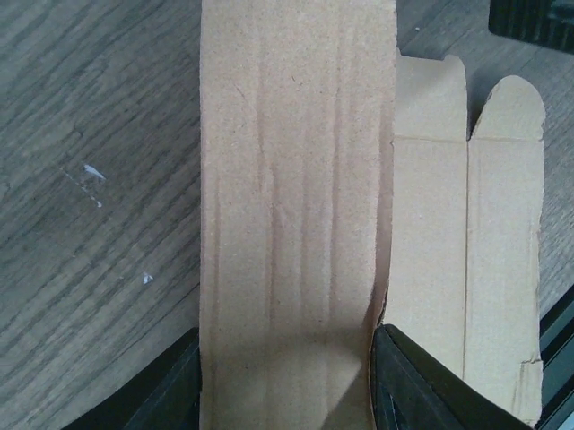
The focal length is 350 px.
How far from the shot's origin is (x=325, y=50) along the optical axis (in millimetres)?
81

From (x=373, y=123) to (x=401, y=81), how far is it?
0.446 feet

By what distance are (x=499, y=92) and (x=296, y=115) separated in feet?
0.631

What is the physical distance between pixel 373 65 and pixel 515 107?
180 millimetres

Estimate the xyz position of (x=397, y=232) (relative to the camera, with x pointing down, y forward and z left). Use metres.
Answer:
(0.008, 0.205, -0.063)

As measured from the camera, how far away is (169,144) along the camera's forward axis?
19.1cm

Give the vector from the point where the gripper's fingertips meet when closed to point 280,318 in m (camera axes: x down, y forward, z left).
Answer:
(-0.011, -0.014, 0.003)

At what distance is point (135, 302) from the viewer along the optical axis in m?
0.192

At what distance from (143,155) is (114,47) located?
0.059m

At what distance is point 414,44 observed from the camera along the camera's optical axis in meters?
0.210

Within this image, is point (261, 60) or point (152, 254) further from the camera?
point (152, 254)

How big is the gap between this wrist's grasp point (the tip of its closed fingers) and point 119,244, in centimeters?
13.4

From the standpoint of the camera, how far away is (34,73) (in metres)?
0.179

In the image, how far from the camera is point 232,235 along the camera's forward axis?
0.079m

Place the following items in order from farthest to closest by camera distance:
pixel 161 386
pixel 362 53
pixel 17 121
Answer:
pixel 17 121 > pixel 362 53 > pixel 161 386

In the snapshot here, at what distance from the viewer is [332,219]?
0.083 meters

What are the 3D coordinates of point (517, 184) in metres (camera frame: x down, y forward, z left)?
(-0.021, 0.218, -0.142)

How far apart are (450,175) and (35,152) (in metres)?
0.231

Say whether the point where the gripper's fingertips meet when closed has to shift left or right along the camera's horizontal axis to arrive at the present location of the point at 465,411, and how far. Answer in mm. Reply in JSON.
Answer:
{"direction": "right", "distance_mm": 27}

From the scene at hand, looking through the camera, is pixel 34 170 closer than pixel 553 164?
Yes

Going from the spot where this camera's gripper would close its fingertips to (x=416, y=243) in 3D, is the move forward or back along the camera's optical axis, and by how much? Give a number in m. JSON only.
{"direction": "forward", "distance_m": 0.111}

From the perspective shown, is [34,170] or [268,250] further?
[34,170]

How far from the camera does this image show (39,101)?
0.180m

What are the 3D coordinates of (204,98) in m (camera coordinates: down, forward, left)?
(-0.026, 0.077, 0.019)

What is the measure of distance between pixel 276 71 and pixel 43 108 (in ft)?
0.533

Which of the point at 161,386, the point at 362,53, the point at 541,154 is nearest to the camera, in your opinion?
the point at 161,386

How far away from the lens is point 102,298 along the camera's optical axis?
189 mm
